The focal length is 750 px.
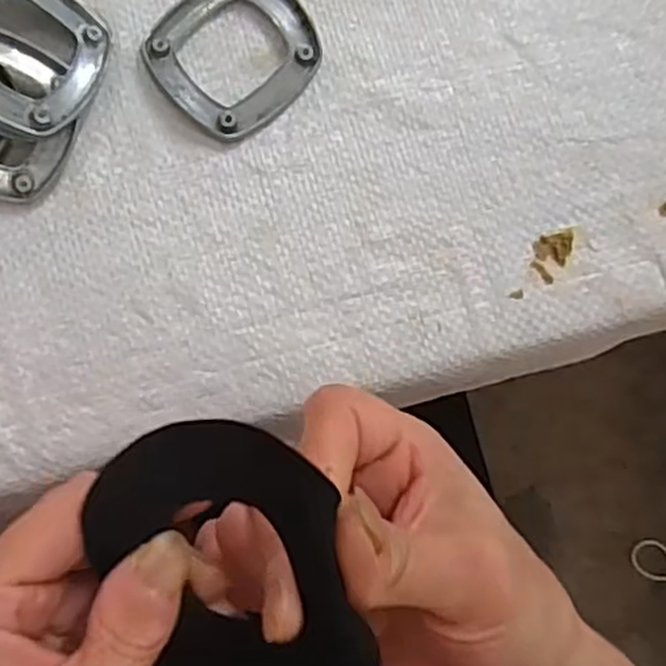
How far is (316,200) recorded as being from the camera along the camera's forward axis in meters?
0.284

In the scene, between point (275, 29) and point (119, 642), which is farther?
point (275, 29)

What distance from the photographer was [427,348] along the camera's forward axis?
0.291 metres

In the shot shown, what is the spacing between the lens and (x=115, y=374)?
10.37 inches

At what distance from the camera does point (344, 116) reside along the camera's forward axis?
289mm

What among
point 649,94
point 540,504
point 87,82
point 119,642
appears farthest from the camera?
point 540,504

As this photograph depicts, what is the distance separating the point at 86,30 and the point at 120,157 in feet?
0.154

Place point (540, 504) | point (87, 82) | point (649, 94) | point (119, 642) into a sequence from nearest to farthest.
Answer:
point (119, 642) → point (87, 82) → point (649, 94) → point (540, 504)

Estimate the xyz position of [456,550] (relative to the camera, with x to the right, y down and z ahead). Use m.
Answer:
(0.030, 0.055, 0.202)

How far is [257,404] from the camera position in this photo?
27.6cm

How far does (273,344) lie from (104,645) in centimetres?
12.3

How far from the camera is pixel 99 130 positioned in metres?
0.267

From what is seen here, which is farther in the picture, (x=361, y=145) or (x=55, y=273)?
(x=361, y=145)

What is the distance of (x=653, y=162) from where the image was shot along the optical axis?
0.313 meters

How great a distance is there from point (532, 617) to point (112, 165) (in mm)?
199

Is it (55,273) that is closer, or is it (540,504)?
(55,273)

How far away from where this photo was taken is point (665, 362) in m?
1.099

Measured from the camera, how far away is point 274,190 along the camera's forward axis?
0.281 metres

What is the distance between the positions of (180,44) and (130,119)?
35 mm

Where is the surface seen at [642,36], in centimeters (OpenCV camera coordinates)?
(12.3, -12.1, 31.6)

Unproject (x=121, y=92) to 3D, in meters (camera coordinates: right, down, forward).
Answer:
(-0.080, -0.091, 0.269)

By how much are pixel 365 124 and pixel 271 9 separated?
0.057 metres

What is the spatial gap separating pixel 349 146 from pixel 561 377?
0.843 metres
